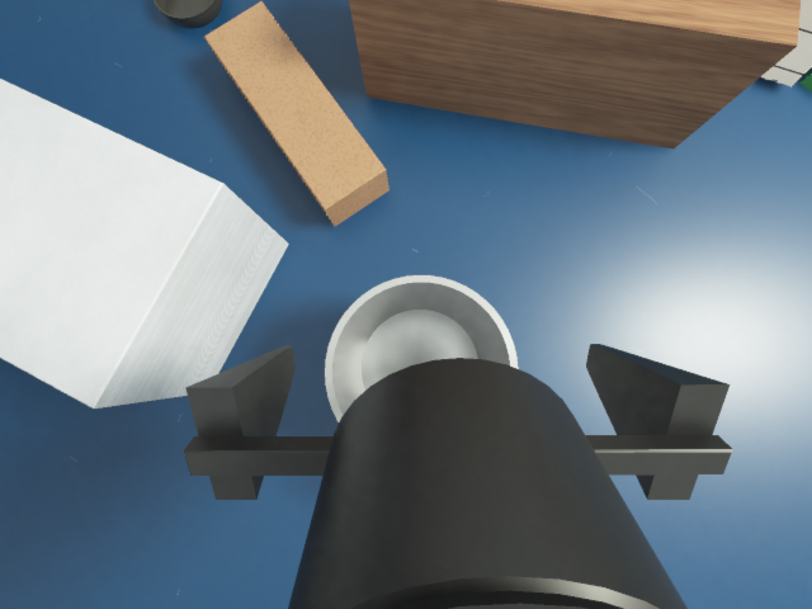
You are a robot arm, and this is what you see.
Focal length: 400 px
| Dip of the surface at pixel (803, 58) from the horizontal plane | 72 degrees |
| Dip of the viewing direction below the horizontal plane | 81 degrees |
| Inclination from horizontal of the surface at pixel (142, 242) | 0 degrees |
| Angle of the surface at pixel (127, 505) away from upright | 90 degrees |
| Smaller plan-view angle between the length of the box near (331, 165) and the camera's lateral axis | 55 degrees |
